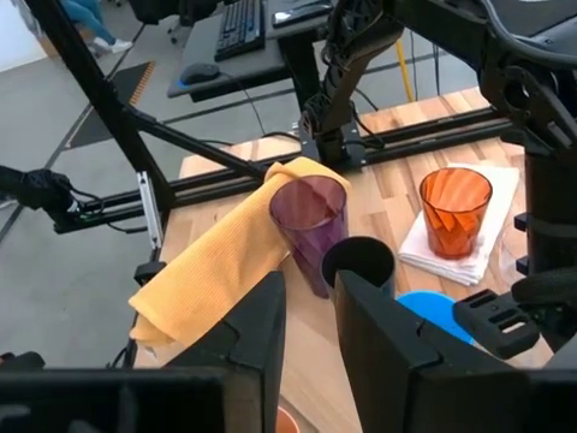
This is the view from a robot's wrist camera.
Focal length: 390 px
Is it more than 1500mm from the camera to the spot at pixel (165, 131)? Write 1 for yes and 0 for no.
0

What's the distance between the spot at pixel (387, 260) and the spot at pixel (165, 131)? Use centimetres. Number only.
49.6

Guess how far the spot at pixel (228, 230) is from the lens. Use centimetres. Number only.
48.1

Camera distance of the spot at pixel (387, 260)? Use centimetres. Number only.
41.5

